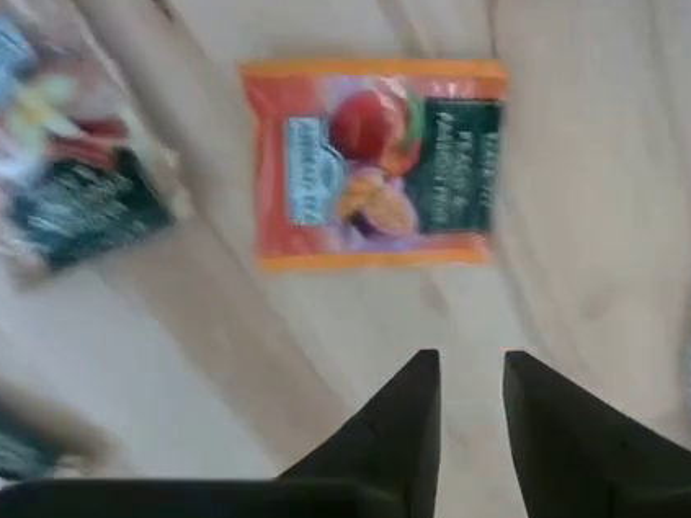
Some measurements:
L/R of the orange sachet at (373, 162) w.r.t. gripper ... left
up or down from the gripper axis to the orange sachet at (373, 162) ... up
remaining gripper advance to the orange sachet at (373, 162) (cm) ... 7.1
